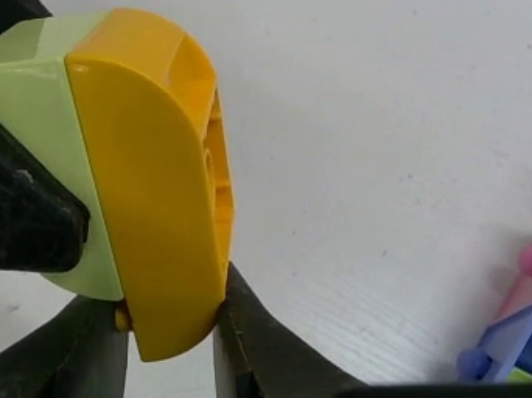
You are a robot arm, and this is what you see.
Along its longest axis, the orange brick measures 6.7 cm.
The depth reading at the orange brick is 10.7 cm.
